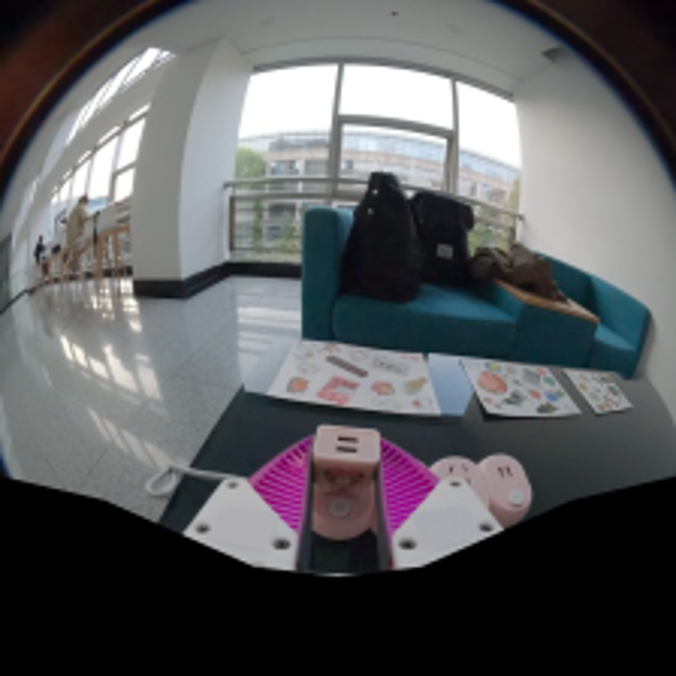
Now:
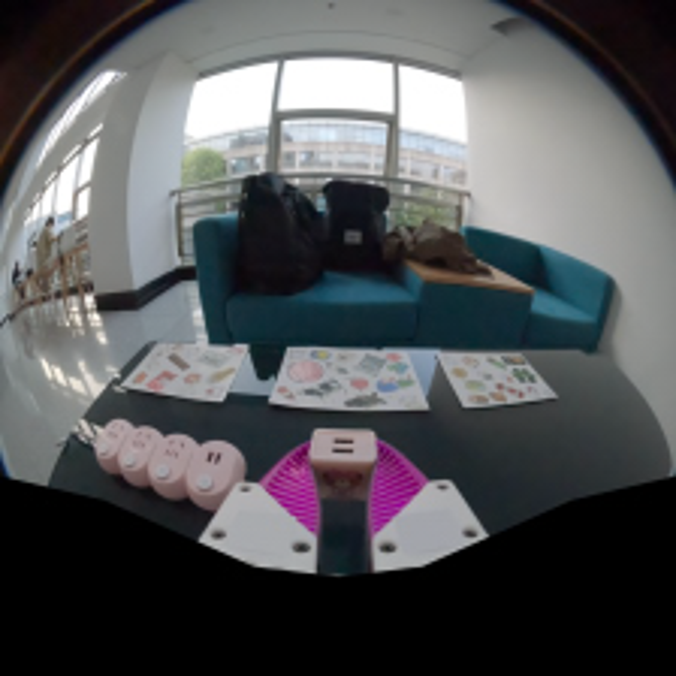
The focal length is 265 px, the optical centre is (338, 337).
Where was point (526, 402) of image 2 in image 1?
[619, 410]
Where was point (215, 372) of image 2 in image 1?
[404, 381]
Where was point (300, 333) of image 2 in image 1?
[409, 342]
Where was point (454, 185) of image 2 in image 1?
[507, 207]
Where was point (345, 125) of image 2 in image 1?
[406, 136]
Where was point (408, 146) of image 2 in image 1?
[467, 164]
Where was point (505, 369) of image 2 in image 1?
[602, 385]
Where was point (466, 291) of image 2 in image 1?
[554, 316]
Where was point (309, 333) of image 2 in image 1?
[421, 344]
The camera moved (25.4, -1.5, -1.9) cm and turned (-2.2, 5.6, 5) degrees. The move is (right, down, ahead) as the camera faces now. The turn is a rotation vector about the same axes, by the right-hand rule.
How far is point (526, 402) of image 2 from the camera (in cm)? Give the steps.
Match in image 1: (619, 410)
Lens distortion: too large to triangulate
Depth by eye ≈ 33.1 cm
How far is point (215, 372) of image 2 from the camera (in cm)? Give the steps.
Match in image 1: (404, 381)
Lens distortion: too large to triangulate
Depth by eye ≈ 38.3 cm
